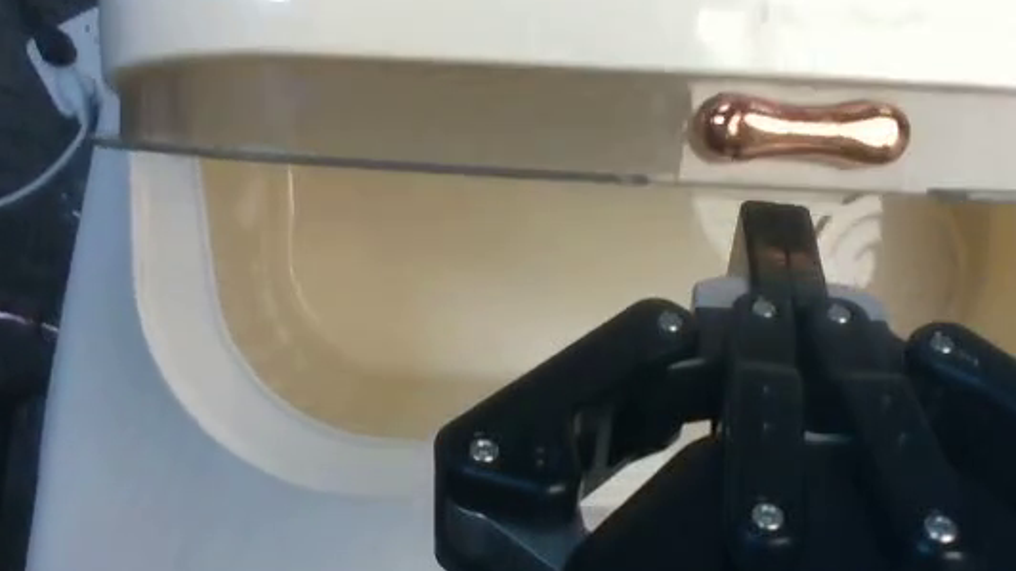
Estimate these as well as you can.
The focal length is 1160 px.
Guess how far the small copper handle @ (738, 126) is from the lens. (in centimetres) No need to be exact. 25 centimetres.
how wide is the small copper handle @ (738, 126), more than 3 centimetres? No.
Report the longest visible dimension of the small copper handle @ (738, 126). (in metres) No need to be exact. 0.05 metres.
